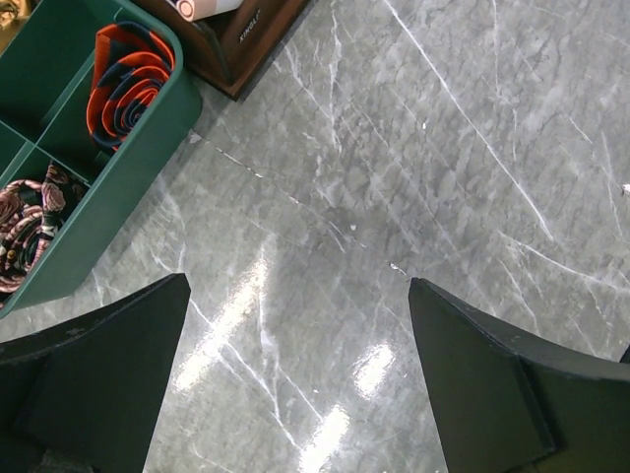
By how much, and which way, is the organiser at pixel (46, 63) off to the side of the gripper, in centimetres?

For the fingers to line up with the organiser at pixel (46, 63), the hand should shift 21.2 cm left.

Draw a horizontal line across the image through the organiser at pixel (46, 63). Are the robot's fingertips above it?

No.

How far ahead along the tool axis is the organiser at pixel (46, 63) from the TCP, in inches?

Looking down the gripper's axis, the fingertips are behind the organiser at pixel (46, 63) by 8.6 in.

